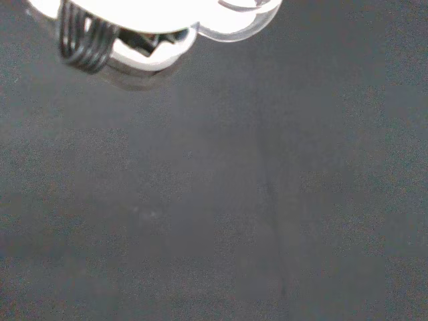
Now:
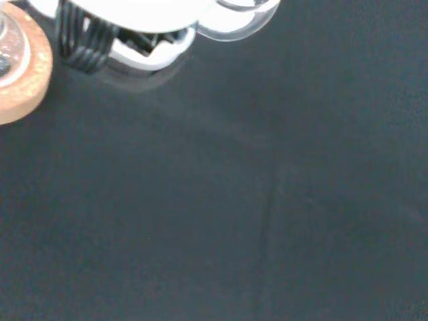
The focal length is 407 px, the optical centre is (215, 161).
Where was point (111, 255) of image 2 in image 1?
out of view
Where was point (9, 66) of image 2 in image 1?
out of view
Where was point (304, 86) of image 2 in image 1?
[298, 203]
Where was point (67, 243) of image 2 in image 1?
out of view
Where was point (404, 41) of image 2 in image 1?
[402, 109]
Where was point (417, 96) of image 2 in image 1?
out of view
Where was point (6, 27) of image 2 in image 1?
out of view
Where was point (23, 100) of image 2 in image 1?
out of view
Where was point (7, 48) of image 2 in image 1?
out of view
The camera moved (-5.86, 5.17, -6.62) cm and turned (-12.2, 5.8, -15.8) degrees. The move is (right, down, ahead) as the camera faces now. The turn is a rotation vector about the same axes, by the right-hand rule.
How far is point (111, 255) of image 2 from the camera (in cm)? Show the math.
Match in image 1: out of view, so can't triangulate
Depth by eye: about 29.4 cm
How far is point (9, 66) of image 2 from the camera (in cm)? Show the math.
Match in image 1: out of view, so can't triangulate
Depth by eye: about 26.1 cm
